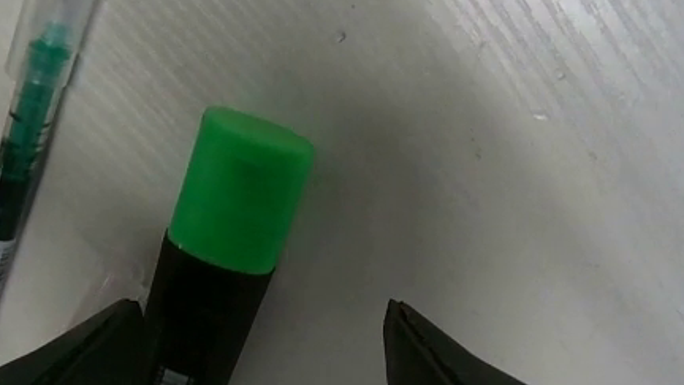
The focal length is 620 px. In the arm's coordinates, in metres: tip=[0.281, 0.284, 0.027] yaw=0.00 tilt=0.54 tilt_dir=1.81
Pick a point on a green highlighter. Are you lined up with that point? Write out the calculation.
Green highlighter: at (247, 173)
Where the gripper would land: (267, 303)
Error right in the picture ≈ -0.003 m
Error up in the picture ≈ 0.036 m
Picture right, in the arm's axes = (cos(yaw), sin(yaw)) = (cos(0.00), sin(0.00)) = (1.000, 0.000)
Picture up, in the arm's axes = (-sin(yaw), cos(yaw)) = (0.000, 1.000)
Move = error right * picture right + error up * picture up = -0.003 * (1.000, 0.000) + 0.036 * (0.000, 1.000) = (-0.003, 0.036) m
Target = tip + move = (0.281, 0.284) + (-0.003, 0.036) = (0.278, 0.320) m
Length of the move = sqrt((-0.003)^2 + 0.036^2) = 0.036 m
Lined up (within 0.02 m)? 0.036 >= 0.02, so no
